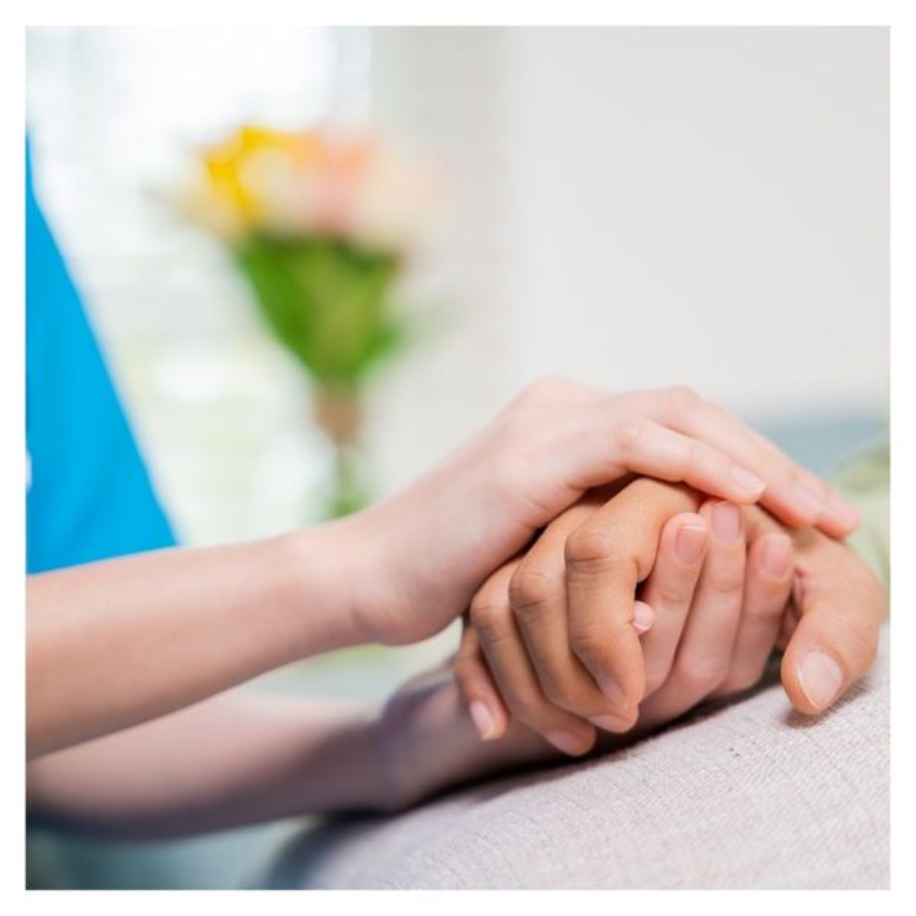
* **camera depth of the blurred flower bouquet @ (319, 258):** 1.97 meters
